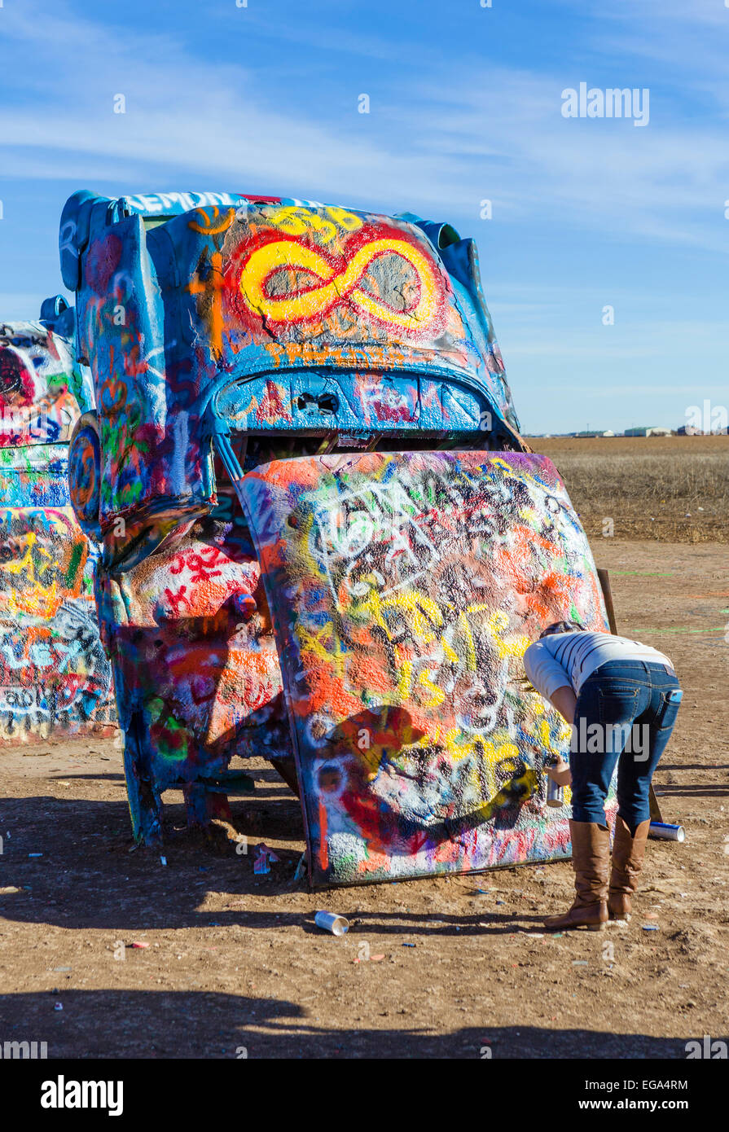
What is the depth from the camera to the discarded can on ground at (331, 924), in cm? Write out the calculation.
Opposite edges: (314, 917), (348, 929)
Real size across the line of sight ≈ 16.6 cm
Size in the image = √((348 - 314)² + (929 - 917)²) = 36 px
Focal length ≈ 1080 px
Depth = focal length · real size / size in the image = 1080 · 16.6 / 36 = 498.0 cm
